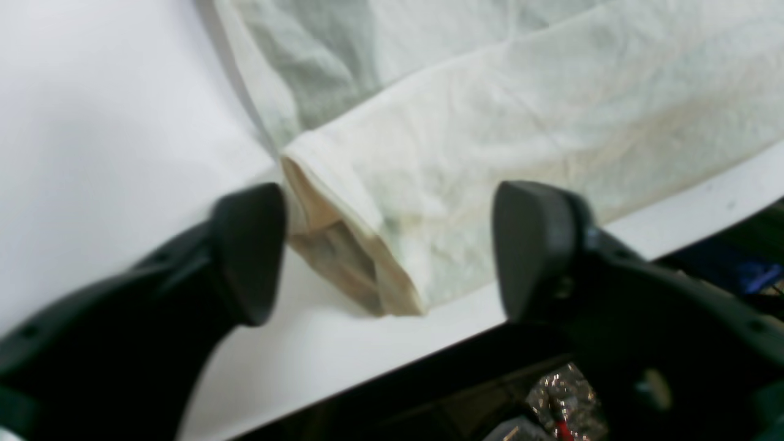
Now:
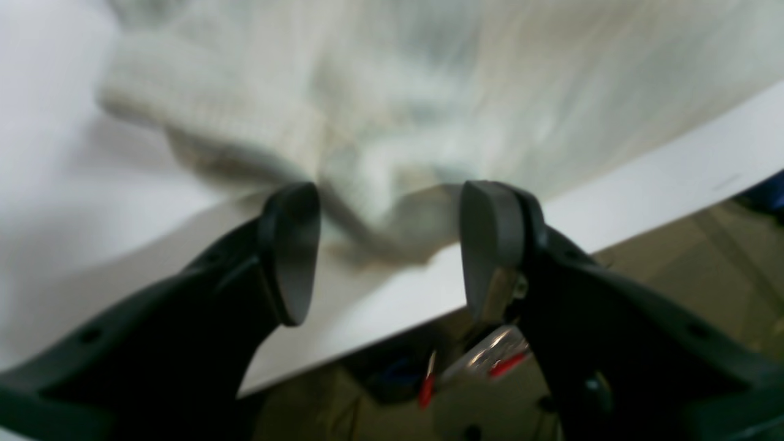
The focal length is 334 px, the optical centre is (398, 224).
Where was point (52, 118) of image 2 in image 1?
[205, 197]
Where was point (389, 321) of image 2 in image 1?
[396, 355]
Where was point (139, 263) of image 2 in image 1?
hidden
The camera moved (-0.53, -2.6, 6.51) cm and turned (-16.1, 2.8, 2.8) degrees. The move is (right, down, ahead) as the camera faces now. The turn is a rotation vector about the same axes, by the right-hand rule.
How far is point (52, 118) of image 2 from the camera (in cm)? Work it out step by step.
Same point in image 1: (205, 197)
Lens distortion: too large to triangulate
Estimated depth ≈ 11.1 cm
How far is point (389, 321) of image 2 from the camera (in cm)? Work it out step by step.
Same point in image 1: (396, 355)
Lens distortion: small
Corrected for the turn = (396, 355) rotated by (16.1, -2.8, -2.8) degrees = (384, 256)
Parallax in y = 256 − 321 = -65 px
Pixels from centre = 256 − 224 = 32 px
Depth = (focal length × move down − pixels from centre × move ahead) ÷ parallax = (334 × (-2.6) − 32 × 6.51) ÷ (-65) = (-868.4 − 208.32) ÷ (-65) = -1076.72 ÷ (-65) = 16.6 cm
